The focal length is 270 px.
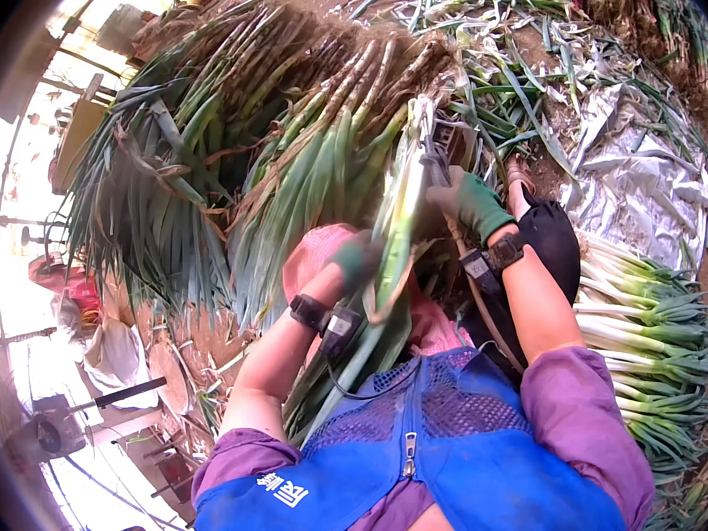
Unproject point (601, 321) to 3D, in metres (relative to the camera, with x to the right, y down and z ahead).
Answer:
(0.666, 0.150, 0.497)

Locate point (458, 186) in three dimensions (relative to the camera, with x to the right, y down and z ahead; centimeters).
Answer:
(15.2, -11.8, 37.0)

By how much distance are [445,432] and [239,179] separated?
692mm

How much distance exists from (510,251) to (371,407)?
0.26 m

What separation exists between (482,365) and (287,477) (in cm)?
25.6

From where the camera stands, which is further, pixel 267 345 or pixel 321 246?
pixel 321 246

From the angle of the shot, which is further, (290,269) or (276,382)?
(290,269)

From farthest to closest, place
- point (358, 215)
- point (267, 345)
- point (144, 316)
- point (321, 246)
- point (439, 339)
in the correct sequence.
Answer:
point (144, 316) → point (358, 215) → point (321, 246) → point (439, 339) → point (267, 345)

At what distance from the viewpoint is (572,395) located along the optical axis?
0.574ft

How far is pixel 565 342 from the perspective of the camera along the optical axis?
254 millimetres

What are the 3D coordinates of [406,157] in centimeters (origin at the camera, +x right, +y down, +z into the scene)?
(10.0, -21.5, 50.3)

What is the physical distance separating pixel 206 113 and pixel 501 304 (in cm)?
70.8

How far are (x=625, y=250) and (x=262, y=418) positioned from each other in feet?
3.56

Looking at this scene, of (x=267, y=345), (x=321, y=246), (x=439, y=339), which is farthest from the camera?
(x=321, y=246)

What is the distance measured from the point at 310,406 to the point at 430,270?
52.5 cm

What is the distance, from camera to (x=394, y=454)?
0.630ft

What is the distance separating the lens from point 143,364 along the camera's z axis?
127.8 cm

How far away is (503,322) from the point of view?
34.7cm

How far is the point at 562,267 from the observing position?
0.30 m

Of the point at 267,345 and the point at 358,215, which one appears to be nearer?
the point at 267,345

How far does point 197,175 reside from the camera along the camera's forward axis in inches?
21.36

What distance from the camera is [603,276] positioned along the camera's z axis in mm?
537

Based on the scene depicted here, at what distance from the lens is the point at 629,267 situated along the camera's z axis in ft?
1.76
